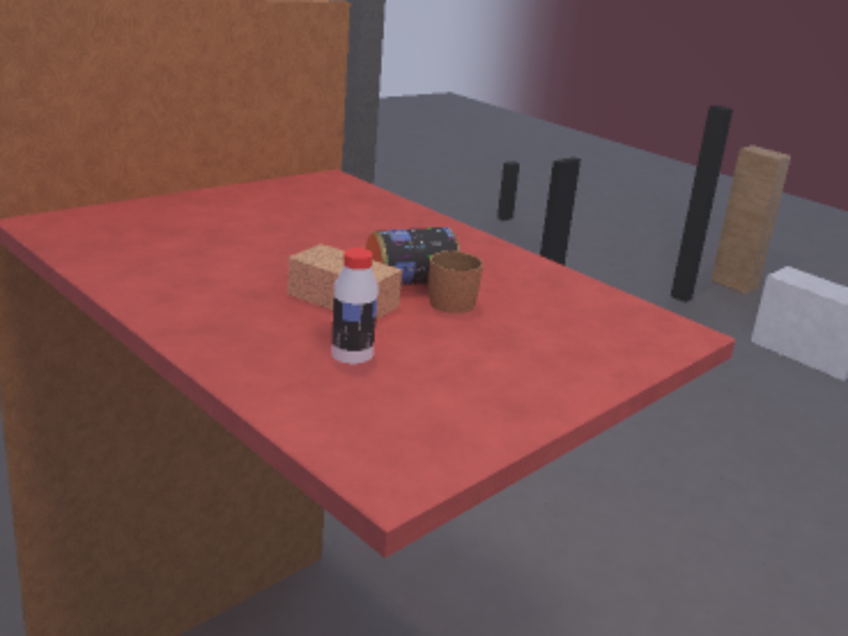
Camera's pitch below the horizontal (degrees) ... 26
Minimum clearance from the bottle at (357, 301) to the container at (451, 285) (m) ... 0.134
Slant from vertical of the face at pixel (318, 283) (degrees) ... 0
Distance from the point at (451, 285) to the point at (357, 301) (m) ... 0.181
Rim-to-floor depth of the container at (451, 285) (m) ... 0.054
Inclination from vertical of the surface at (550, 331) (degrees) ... 90
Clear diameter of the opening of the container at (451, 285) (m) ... 0.063
